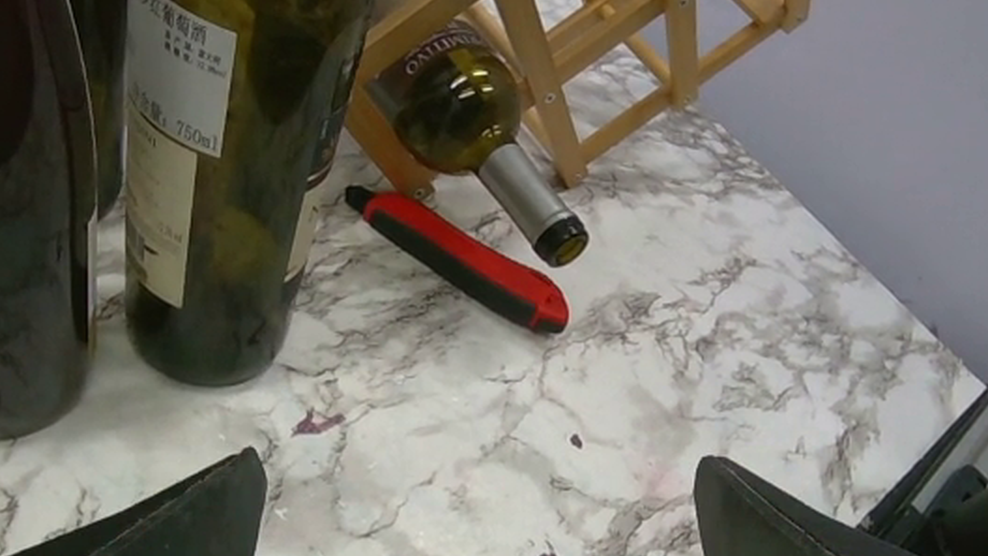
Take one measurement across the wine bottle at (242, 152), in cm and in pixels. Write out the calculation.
Actual size ≈ 7.2 cm
Edge pixels: (128, 151), (332, 154)
Apparent size = √((332 − 128)² + (154 − 151)²) = 204 px
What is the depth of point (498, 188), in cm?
39.7
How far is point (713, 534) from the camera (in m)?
0.138
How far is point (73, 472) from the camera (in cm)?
29.7
